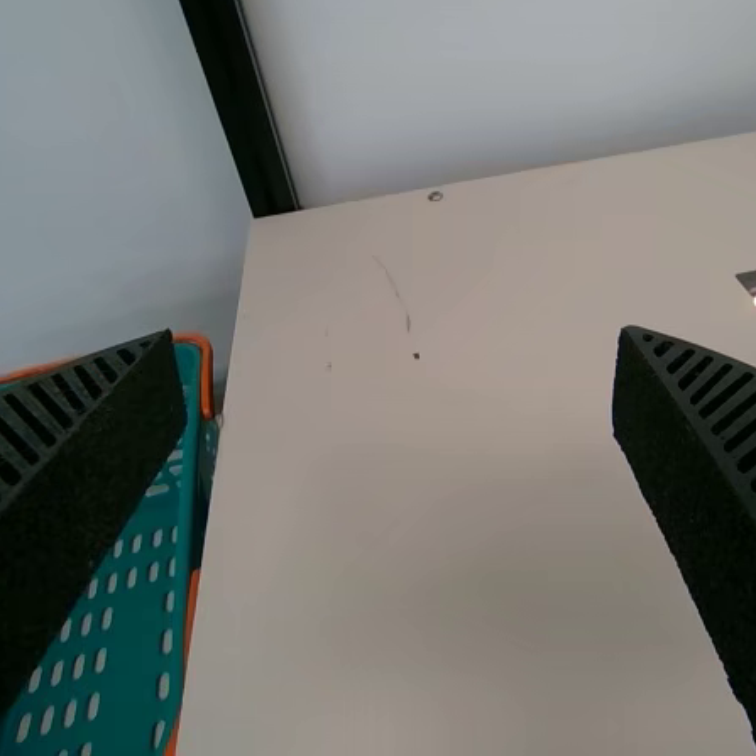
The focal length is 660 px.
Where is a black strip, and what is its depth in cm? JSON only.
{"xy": [227, 92], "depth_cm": 52.6}
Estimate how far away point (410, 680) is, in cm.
28.7
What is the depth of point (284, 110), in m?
0.58
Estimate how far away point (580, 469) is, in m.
0.36
